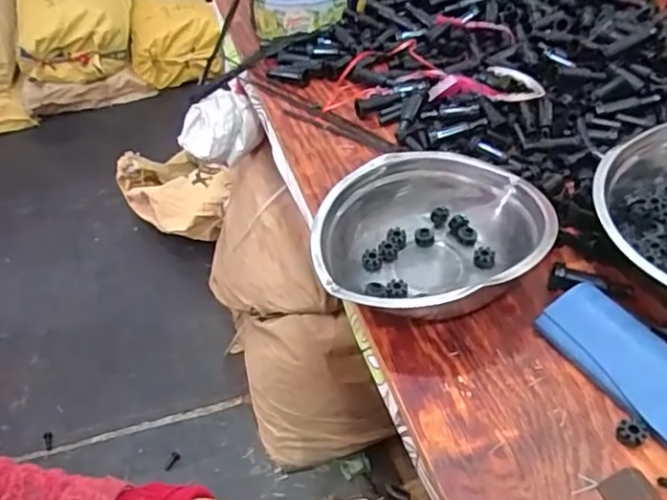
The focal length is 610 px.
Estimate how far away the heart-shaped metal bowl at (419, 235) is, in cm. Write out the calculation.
Edges: (310, 232), (558, 232)
True size ≈ 22.5 cm
Size in the image = 558 − 310 = 248 px
Depth = focal length × true size ÷ size in the image = 610 × 22.5 ÷ 248 = 55.3 cm
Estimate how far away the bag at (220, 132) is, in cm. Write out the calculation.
Edges: (181, 148), (252, 106)
True size ≈ 13.0 cm
Size in the image = √((252 − 181)² + (148 − 106)²) = 82 px
Depth = focal length × true size ÷ size in the image = 610 × 13.0 ÷ 82 = 96.7 cm
